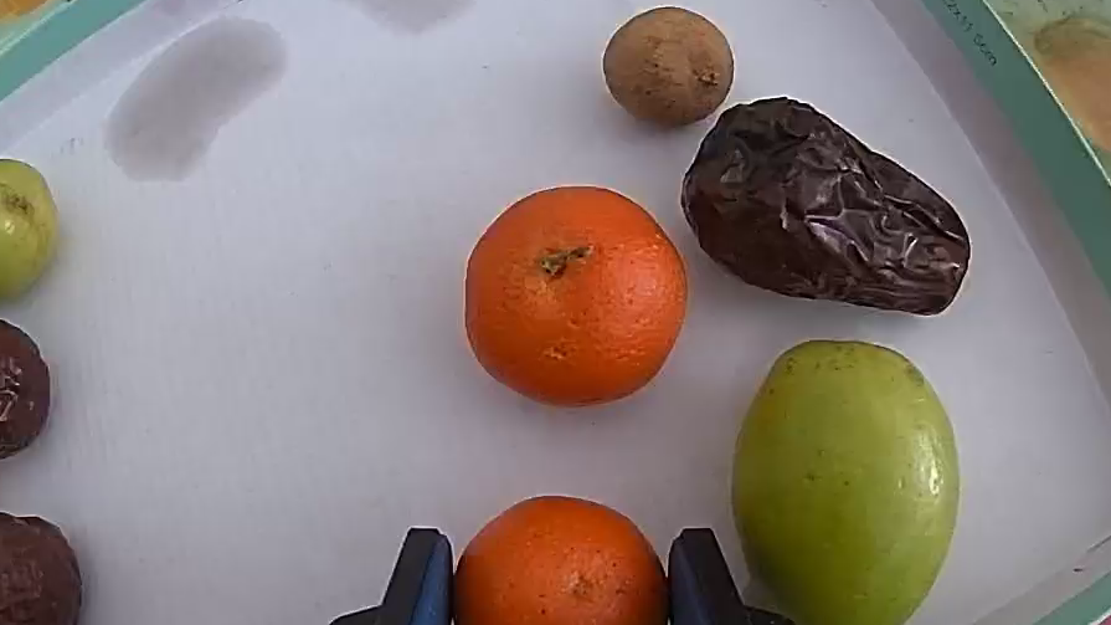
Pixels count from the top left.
(1) Seen from the camera, does reaching the dark fruit located at (21,575) from its left put the hand between the green fruit located at (849,441) and the dark fruit located at (21,575)?
Solution: no
(2) Exchanging the dark fruit located at (21,575) with the green fruit located at (849,441), does the dark fruit located at (21,575) travel toward the image's right or left side?
Solution: right
